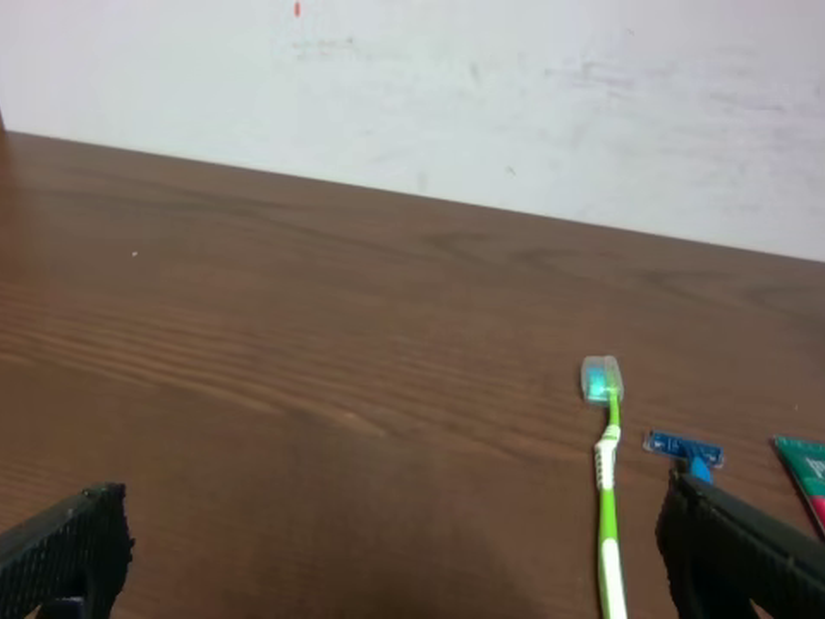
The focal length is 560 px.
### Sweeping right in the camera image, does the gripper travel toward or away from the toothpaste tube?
Toward.

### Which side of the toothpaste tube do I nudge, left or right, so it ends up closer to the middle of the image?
Right.

